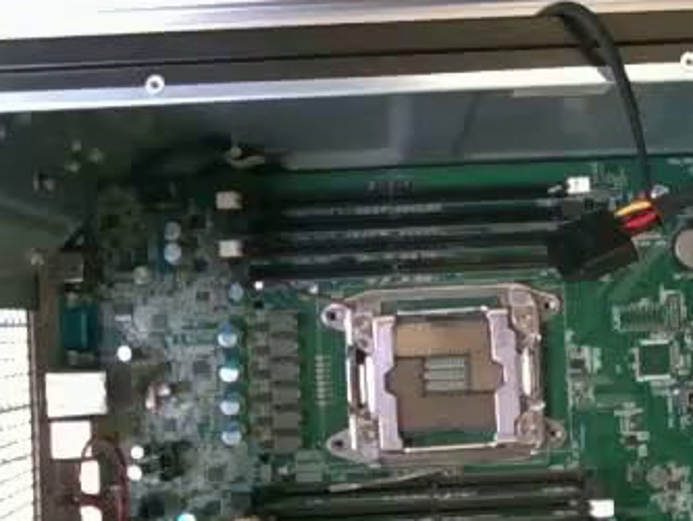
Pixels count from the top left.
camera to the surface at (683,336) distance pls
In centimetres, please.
I'd say 35.0 centimetres.
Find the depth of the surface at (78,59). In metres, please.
The depth is 0.216 metres.
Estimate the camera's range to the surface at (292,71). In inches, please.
Maybe 8.4 inches.
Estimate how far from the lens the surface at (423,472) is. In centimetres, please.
35.0 centimetres or so.
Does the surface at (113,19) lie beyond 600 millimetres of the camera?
no
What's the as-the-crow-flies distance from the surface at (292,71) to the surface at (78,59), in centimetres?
Roughly 5.5 centimetres in a straight line.
